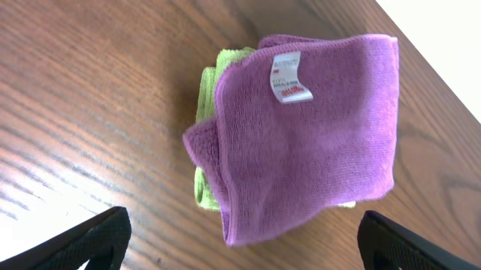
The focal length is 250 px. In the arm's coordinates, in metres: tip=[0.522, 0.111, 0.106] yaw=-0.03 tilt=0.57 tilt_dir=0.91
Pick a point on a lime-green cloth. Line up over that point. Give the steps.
Lime-green cloth: at (206, 199)
Going straight down, the gripper lands at: (203, 185)
Error right in the image: about 0.002 m
Error up in the image: about -0.011 m
Image right, in the arm's axes = (cos(yaw), sin(yaw)) = (cos(-0.03), sin(-0.03)) = (1.000, -0.030)
Image up, in the arm's axes = (-sin(yaw), cos(yaw)) = (0.030, 1.000)
Move = error right * image right + error up * image up = 0.002 * (1.000, -0.030) + (-0.011) * (0.030, 1.000) = (0.002, -0.011) m
Goal = tip + move = (0.522, 0.111) + (0.002, -0.011) = (0.524, 0.100) m
Distance to move = sqrt(0.002^2 + (-0.011)^2) = 0.011 m
Lined up before the move (within 0.02 m)? 0.011 < 0.02, so yes
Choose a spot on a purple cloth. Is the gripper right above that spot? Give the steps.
Purple cloth: at (294, 158)
Going straight down, the gripper lands at: (203, 185)
Error right in the image: about 0.055 m
Error up in the image: about 0.019 m
Image right, in the arm's axes = (cos(yaw), sin(yaw)) = (cos(-0.03), sin(-0.03)) = (1.000, -0.030)
Image up, in the arm's axes = (-sin(yaw), cos(yaw)) = (0.030, 1.000)
Move = error right * image right + error up * image up = 0.055 * (1.000, -0.030) + 0.019 * (0.030, 1.000) = (0.056, 0.017) m
Goal = tip + move = (0.522, 0.111) + (0.056, 0.017) = (0.578, 0.128) m
Distance to move = sqrt(0.056^2 + 0.017^2) = 0.059 m
Lined up (within 0.02 m)? 0.059 >= 0.02, so no
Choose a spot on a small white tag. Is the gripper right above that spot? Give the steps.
Small white tag: at (291, 92)
Going straight down, the gripper lands at: (203, 185)
Error right in the image: about 0.050 m
Error up in the image: about 0.061 m
Image right, in the arm's axes = (cos(yaw), sin(yaw)) = (cos(-0.03), sin(-0.03)) = (1.000, -0.030)
Image up, in the arm's axes = (-sin(yaw), cos(yaw)) = (0.030, 1.000)
Move = error right * image right + error up * image up = 0.050 * (1.000, -0.030) + 0.061 * (0.030, 1.000) = (0.052, 0.059) m
Goal = tip + move = (0.522, 0.111) + (0.052, 0.059) = (0.574, 0.170) m
Distance to move = sqrt(0.052^2 + 0.059^2) = 0.079 m
Lined up (within 0.02 m)? 0.079 >= 0.02, so no
